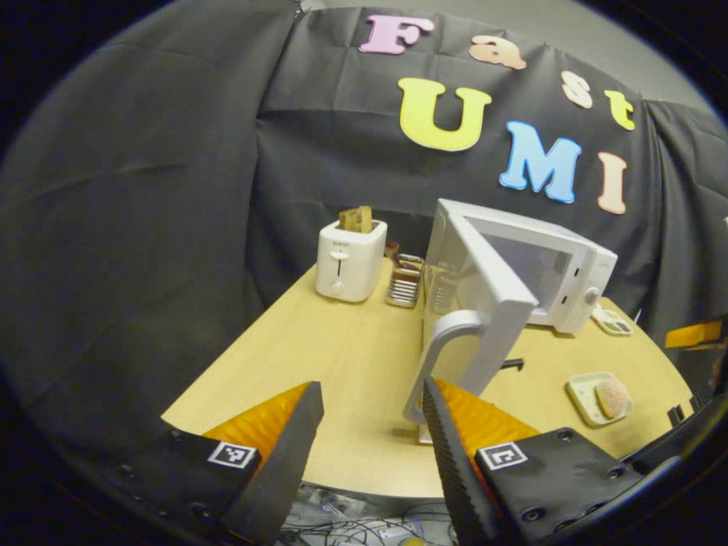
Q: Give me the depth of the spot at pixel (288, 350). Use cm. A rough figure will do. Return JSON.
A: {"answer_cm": 42}
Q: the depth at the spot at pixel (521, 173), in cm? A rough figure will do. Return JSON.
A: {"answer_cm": 81}
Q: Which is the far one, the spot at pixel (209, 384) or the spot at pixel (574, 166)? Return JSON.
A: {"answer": "spot at pixel (574, 166)"}
